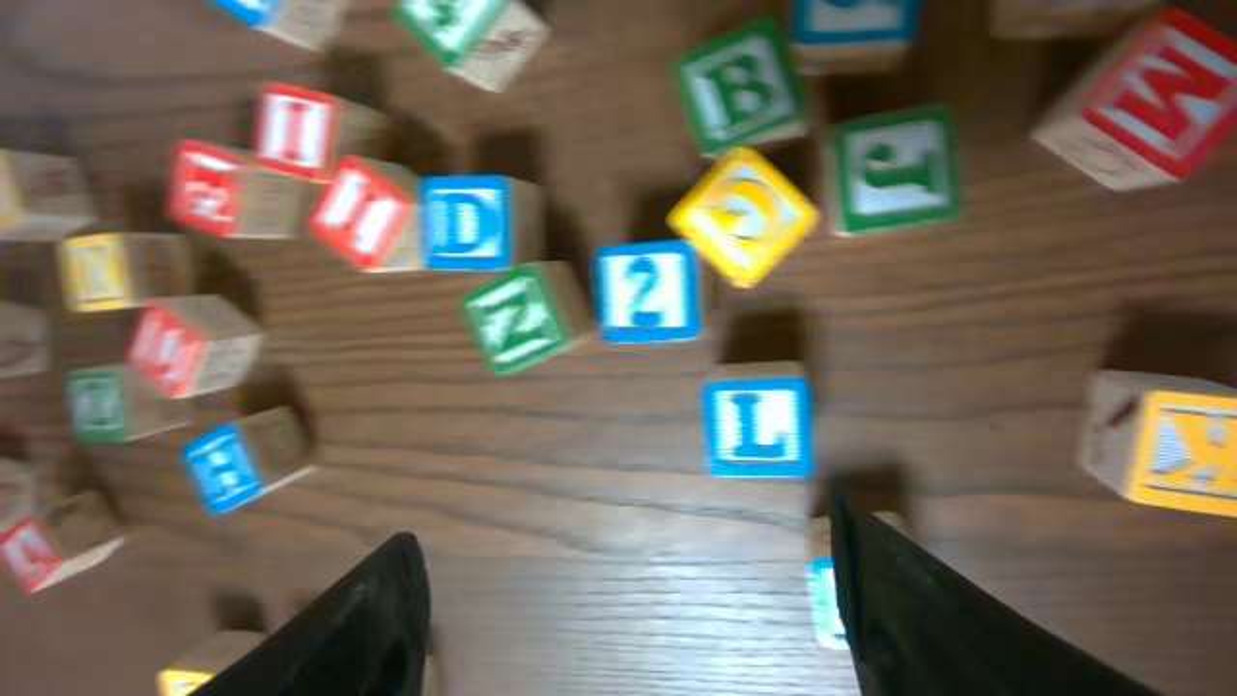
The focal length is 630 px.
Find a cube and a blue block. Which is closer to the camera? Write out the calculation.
Cube: at (196, 347), depth ≈ 24.1 cm
Blue block: at (650, 306), depth ≈ 19.0 cm
Depths: 19.0 < 24.1
Answer: blue block
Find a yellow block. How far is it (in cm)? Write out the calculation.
Location: (91, 258)
Endpoints: (90, 237), (101, 309)
Apparent size = sqrt((101 - 90)^2 + (309 - 237)^2) = 73 px
Physical size ≈ 2.9 cm
Distance = focal length * physical size / apparent size = 630 * 2.9 / 73 = 25.0 cm
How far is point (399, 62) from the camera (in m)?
0.234
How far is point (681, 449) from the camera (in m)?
0.225
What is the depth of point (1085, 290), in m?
0.185
